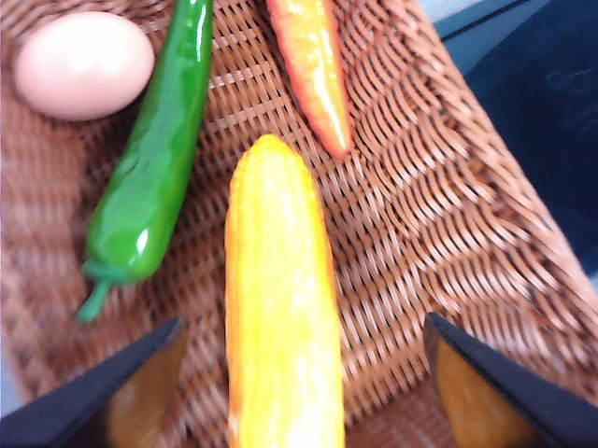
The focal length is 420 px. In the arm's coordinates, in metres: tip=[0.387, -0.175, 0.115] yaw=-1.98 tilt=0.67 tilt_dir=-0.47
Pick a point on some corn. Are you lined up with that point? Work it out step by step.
Corn: pixel (281, 309)
Spot straight below the gripper: (304, 334)
Offset right in the image ≈ -0.008 m
Offset up in the image ≈ 0.009 m
Image right, in the arm's axes = (cos(yaw), sin(yaw)) = (cos(-1.98), sin(-1.98)) = (-0.398, -0.917)
Image up, in the arm's axes = (-sin(yaw), cos(yaw)) = (0.917, -0.398)
Move = offset right · image right + offset up · image up = -0.008 · (-0.398, -0.917) + 0.009 · (0.917, -0.398) = (0.011, 0.004) m
New position = tip + move = (0.387, -0.175) + (0.011, 0.004) = (0.398, -0.171) m
Length of the move = √(0.011² + 0.004²) = 0.012 m
Lined up (within 0.02 m)? 0.012 < 0.02, so yes
